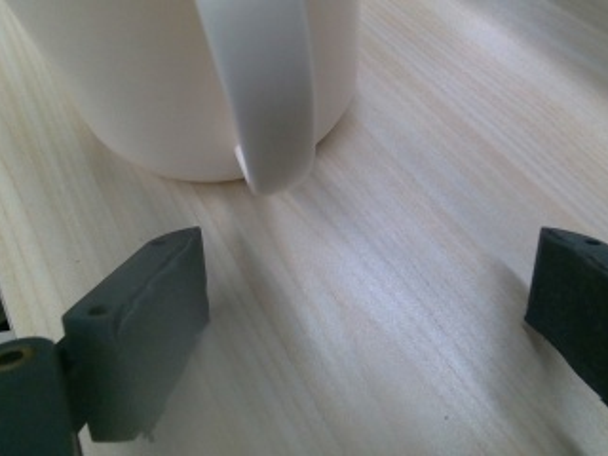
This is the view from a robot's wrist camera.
- estimated depth of pixel (143, 295) (cm): 6.7
- estimated depth of pixel (360, 348) (cm): 9.9
- sensor-to-pixel (434, 225) distance (cm): 11.2
- distance from pixel (512, 31) to pixel (493, 208) (cm): 8.0
- pixel (339, 268) / pixel (274, 342) distance (cm): 2.5
- shallower of pixel (274, 342) and pixel (512, 31): pixel (274, 342)
